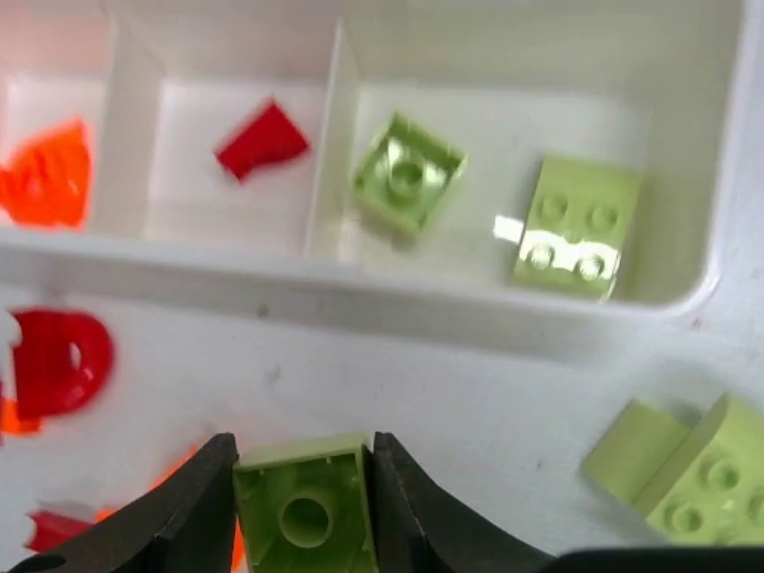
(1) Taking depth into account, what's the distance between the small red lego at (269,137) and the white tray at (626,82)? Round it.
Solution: 5 in
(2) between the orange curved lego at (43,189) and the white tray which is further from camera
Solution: the orange curved lego
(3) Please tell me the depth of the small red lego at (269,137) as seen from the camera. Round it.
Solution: 9 in
